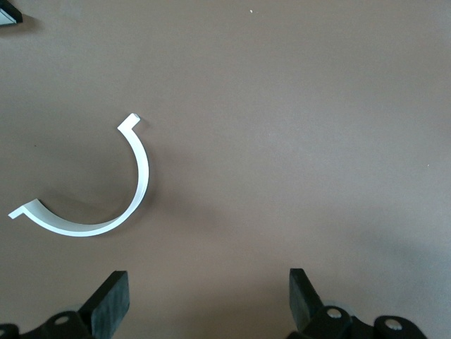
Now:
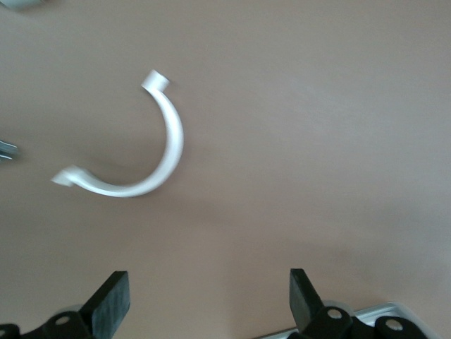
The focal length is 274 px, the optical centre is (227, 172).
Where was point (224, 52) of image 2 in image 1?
[202, 99]
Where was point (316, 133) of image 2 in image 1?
[289, 190]
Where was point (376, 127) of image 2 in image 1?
[350, 190]
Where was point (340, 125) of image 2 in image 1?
[314, 184]
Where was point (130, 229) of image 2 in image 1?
[81, 271]
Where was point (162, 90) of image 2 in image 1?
[133, 128]
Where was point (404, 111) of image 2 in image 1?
[378, 177]
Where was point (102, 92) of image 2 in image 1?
[69, 123]
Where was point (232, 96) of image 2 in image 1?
[206, 143]
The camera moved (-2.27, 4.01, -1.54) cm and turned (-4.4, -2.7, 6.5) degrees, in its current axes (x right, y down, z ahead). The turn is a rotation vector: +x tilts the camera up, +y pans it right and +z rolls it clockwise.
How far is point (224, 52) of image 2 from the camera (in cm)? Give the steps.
Same point in image 1: (202, 99)
Lens distortion: small
Without the rotation = (202, 99) rotated by (4.4, 2.7, -6.5) degrees = (205, 79)
Disparity in y = 79 - 52 = 27 px
Pixels from centre = 79 - 172 = -93 px
Depth = (focal length × move down - pixels from centre × move ahead) / disparity = (274 × 4.01 - (-93) × (-1.54)) / 27 = (1098.74 - 143.22) / 27 = 955.52 / 27 = 35.4 cm
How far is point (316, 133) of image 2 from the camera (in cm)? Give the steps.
Same point in image 1: (289, 190)
Lens distortion: small
Without the rotation = (289, 190) rotated by (4.4, 2.7, -6.5) degrees = (303, 161)
Disparity in y = 161 - 133 = 28 px
Pixels from centre = 161 - 172 = -11 px
Depth = (focal length × move down - pixels from centre × move ahead) / disparity = (274 × 4.01 - (-11) × (-1.54)) / 28 = (1098.74 - 16.94) / 28 = 1081.8 / 28 = 38.6 cm
